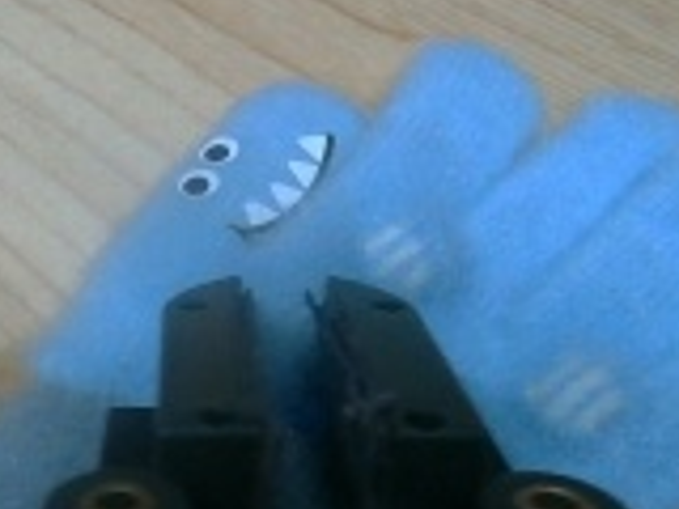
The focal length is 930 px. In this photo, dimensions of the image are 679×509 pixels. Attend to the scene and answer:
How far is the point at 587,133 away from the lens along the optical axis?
0.124 metres

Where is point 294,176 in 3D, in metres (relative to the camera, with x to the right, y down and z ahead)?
(-0.006, -0.010, 0.118)

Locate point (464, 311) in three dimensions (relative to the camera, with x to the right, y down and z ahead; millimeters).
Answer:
(13, 6, 104)

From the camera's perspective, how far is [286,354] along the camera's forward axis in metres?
0.099

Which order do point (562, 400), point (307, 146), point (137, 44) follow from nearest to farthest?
1. point (562, 400)
2. point (307, 146)
3. point (137, 44)

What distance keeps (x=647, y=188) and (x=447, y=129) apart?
0.084 ft

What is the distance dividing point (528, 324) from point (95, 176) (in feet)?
0.213

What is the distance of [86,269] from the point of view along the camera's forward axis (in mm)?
117

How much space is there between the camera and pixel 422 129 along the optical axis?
0.125 m

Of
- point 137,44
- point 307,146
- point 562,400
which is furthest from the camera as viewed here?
point 137,44

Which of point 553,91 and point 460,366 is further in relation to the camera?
point 553,91

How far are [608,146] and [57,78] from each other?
0.263ft

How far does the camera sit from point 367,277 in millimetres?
107

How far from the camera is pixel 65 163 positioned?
0.132m

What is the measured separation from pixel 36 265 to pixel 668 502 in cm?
8.2

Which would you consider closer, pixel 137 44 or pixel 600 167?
pixel 600 167

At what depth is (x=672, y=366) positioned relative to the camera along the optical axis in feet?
0.328

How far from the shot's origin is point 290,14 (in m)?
0.153

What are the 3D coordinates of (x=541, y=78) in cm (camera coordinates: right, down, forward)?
(3.0, -2.7, 15.1)

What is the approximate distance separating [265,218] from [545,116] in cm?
4.5

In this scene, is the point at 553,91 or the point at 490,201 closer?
the point at 490,201

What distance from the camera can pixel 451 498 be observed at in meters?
0.076
